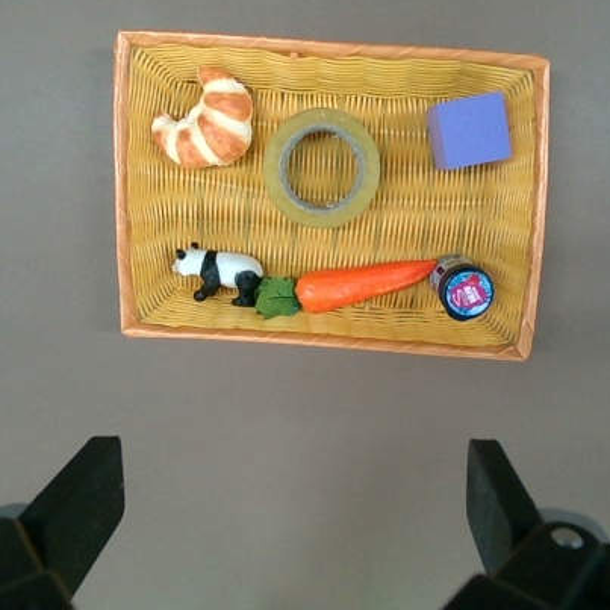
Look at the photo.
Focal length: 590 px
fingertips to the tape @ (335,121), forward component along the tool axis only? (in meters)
0.397

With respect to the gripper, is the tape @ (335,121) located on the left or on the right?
right

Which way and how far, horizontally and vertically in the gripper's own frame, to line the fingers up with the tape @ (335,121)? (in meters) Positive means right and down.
[0.013, -0.150]

